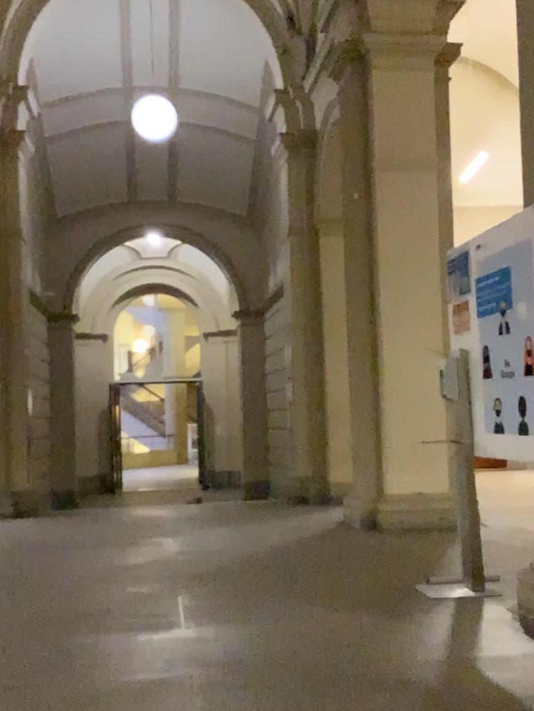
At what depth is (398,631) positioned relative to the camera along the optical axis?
4315 millimetres

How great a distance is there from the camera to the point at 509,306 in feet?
15.7

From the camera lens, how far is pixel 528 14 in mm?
4681

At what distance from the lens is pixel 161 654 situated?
13.2ft

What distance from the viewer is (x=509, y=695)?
3.35 m

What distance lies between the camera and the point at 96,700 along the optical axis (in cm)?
345

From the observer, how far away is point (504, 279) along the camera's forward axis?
15.9 feet
